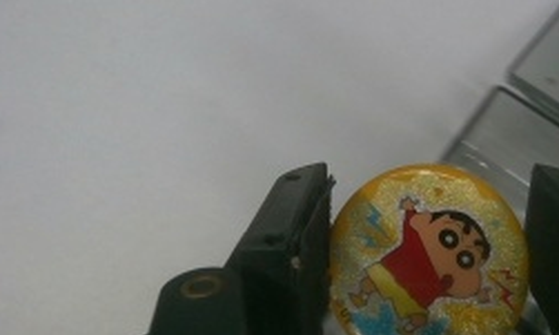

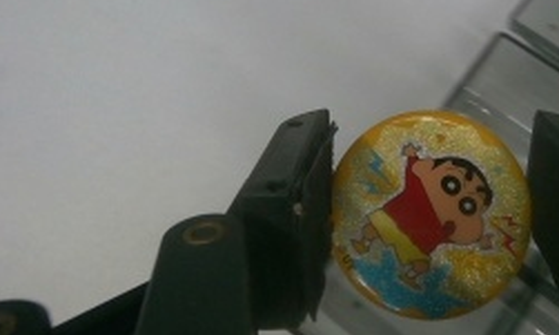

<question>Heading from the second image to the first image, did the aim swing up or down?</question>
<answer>up</answer>
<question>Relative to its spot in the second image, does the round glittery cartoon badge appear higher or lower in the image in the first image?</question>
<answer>lower</answer>
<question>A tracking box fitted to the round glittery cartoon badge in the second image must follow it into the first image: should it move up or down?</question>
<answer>down</answer>
